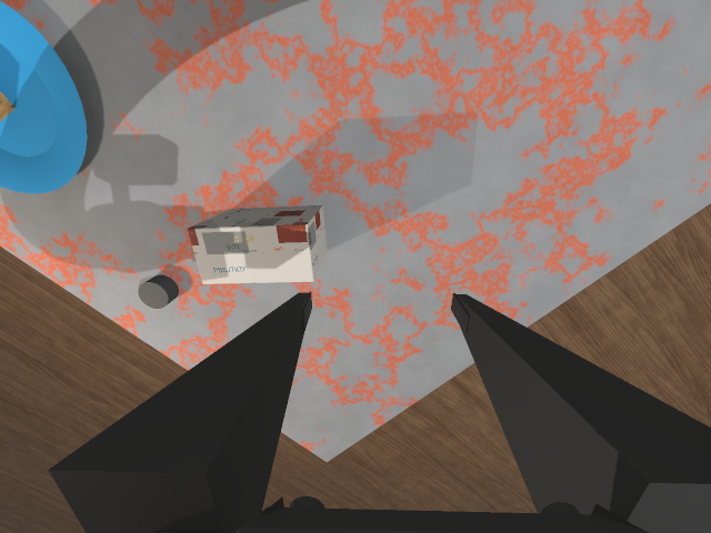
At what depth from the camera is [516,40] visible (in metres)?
0.29

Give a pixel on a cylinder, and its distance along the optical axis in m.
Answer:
(158, 291), 0.400 m

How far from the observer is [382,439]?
1515mm

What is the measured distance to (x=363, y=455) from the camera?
5.161 ft

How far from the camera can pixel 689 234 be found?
1.03m

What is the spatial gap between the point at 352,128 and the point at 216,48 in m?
0.17

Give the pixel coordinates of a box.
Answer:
(260, 245)

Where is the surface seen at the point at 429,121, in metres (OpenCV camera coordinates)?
(0.083, -0.163, 0.324)

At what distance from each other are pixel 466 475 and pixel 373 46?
6.511 feet

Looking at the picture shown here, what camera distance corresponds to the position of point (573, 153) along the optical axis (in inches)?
12.94

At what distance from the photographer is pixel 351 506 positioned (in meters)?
1.76

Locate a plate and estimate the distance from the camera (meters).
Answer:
(38,112), 0.338 meters

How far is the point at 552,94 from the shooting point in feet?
1.01

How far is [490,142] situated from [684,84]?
19.5 cm

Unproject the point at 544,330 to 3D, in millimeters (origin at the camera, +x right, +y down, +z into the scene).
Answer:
(796, 268, 1212)

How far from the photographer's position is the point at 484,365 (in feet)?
0.33

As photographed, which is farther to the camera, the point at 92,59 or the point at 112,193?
the point at 112,193

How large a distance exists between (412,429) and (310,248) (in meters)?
1.50

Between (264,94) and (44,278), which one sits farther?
(44,278)
